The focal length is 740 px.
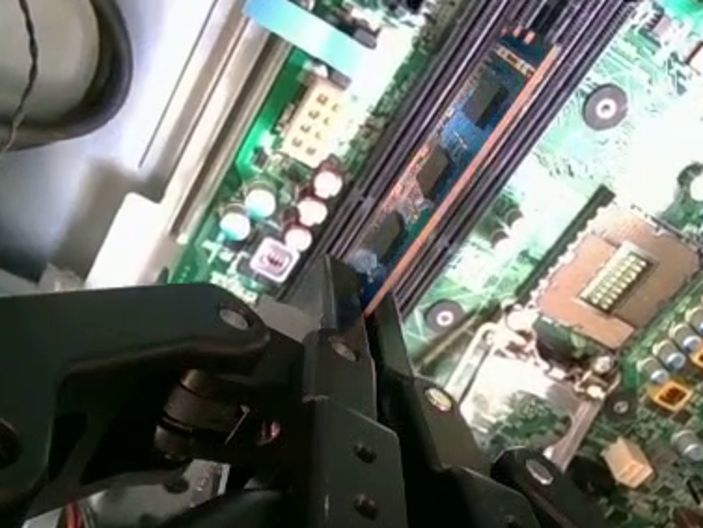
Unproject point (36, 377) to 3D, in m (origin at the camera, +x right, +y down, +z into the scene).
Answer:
(-0.034, 0.012, 0.076)

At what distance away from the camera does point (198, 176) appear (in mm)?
215

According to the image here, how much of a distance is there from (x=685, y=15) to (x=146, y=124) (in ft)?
0.48

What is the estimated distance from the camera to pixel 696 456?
0.26m

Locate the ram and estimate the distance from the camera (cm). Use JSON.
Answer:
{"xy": [439, 168], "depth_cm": 20.4}

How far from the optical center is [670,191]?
0.22 meters

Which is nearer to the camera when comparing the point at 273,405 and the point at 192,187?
the point at 273,405

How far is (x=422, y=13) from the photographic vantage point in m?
0.19

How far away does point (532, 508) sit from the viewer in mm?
98

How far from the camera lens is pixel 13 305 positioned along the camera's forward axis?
0.283ft

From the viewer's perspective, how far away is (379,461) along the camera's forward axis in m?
0.09

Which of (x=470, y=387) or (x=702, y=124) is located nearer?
(x=702, y=124)

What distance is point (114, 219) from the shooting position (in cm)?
21.2

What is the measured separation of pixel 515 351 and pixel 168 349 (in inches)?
6.23

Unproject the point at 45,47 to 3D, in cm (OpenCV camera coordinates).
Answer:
(-8.3, -5.8, 20.0)

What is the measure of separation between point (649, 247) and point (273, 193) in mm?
113

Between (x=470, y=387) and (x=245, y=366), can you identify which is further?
(x=470, y=387)

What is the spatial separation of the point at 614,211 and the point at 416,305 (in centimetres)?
6.3
